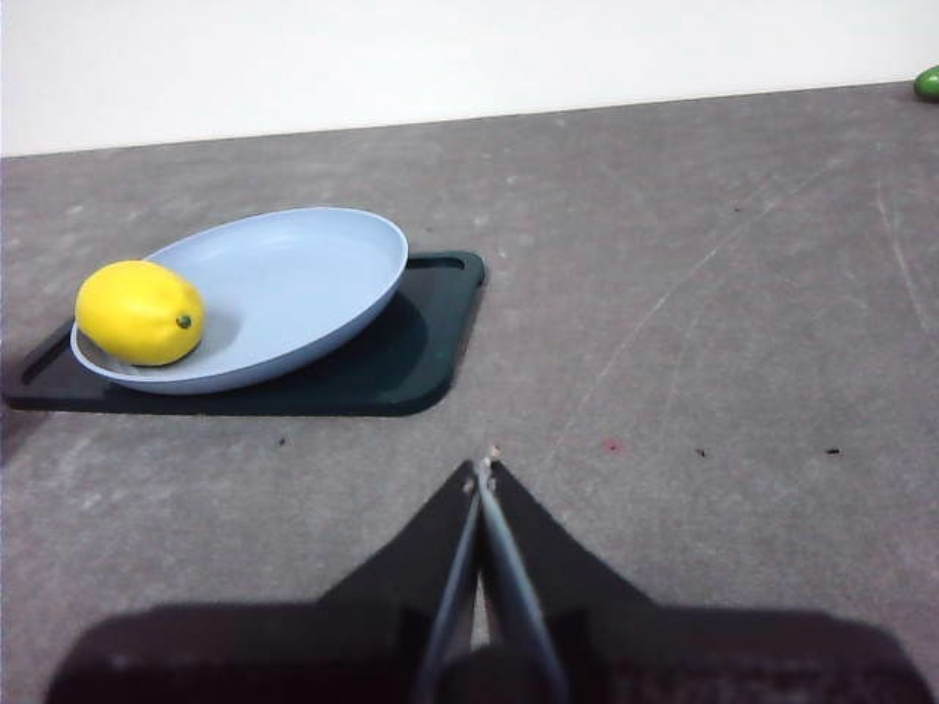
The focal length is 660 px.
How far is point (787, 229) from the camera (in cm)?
44.3
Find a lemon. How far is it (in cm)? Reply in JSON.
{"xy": [140, 313], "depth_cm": 35.1}
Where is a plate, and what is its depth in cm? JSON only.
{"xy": [294, 279], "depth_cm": 44.4}
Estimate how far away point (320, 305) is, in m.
0.411
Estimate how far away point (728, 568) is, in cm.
24.0
